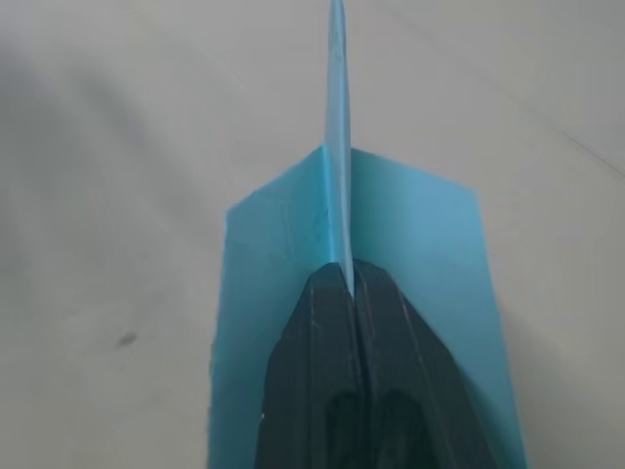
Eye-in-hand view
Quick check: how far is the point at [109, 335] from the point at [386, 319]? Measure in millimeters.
~139 millimeters
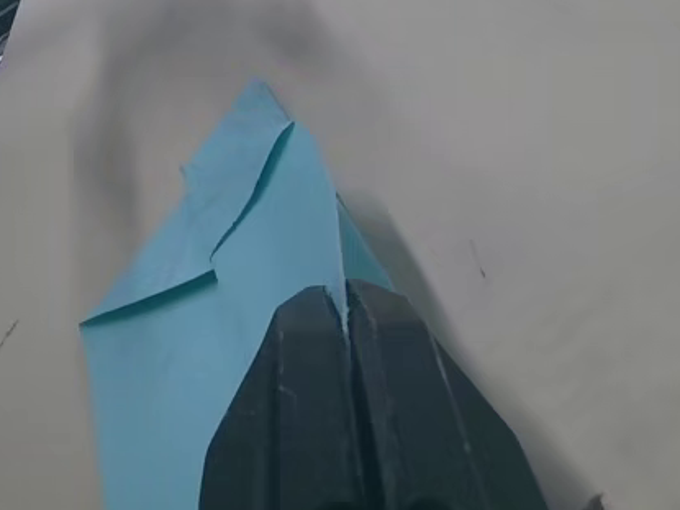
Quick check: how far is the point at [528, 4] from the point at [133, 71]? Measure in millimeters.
~171 millimeters
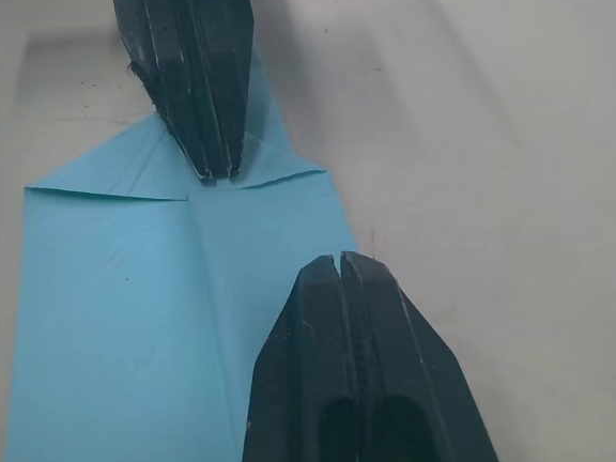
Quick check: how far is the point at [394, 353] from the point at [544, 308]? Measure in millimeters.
~66 millimeters
